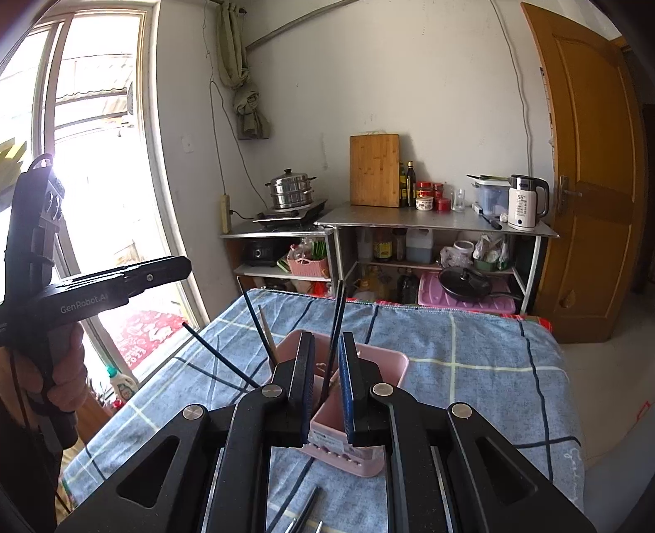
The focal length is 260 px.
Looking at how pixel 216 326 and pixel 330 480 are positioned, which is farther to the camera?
pixel 216 326

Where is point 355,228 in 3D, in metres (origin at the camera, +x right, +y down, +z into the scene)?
(0.170, -0.230, 1.532)

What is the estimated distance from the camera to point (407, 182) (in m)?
1.377

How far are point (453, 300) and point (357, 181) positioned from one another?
0.879m

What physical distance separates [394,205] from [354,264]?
429 millimetres

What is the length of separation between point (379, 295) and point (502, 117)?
4.491ft

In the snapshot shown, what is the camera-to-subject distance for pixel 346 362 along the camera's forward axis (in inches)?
3.73

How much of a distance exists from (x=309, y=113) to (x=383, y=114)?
1.587 feet

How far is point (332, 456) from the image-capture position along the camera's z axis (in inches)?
9.84

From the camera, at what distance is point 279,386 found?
7.8cm

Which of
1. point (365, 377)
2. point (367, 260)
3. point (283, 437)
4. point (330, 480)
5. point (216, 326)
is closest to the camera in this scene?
point (283, 437)

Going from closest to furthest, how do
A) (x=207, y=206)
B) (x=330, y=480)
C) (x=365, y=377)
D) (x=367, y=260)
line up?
1. (x=365, y=377)
2. (x=330, y=480)
3. (x=207, y=206)
4. (x=367, y=260)

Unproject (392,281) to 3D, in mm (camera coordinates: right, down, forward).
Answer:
(426, 97, 1636)

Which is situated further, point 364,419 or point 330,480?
point 330,480

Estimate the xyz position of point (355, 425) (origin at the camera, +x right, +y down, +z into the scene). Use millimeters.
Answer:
(9, 47, 66)

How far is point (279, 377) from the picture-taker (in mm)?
88

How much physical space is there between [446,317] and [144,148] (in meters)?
1.525

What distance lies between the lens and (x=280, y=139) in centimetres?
159.6

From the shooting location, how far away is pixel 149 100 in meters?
0.916

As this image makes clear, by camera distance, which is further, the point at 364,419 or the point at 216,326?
the point at 216,326

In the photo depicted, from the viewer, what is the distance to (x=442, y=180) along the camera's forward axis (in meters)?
1.335

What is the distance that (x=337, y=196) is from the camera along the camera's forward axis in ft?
5.351

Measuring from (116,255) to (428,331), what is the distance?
4142mm
